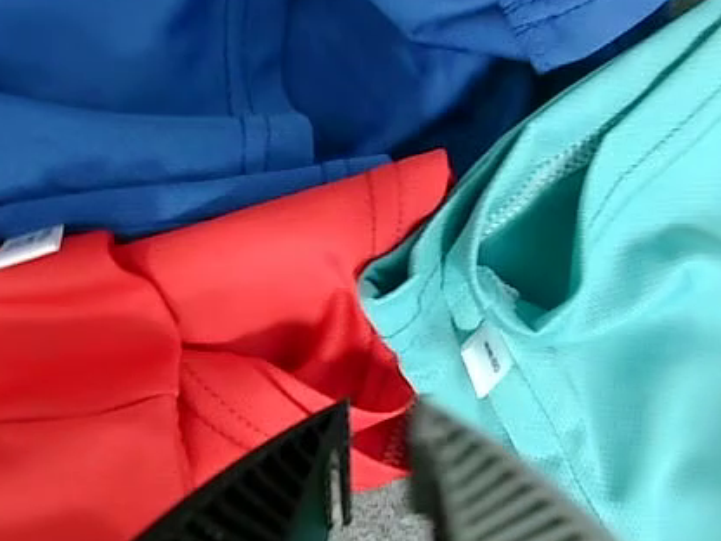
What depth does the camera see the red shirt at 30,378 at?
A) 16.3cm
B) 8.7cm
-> A
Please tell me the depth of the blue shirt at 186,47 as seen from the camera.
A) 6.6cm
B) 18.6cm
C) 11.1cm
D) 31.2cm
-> B
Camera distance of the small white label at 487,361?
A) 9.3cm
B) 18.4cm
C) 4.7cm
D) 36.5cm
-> B
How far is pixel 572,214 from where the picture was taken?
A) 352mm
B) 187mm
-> B
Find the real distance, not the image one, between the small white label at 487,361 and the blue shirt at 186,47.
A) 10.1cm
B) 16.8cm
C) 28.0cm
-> A
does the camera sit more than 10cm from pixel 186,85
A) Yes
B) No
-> A
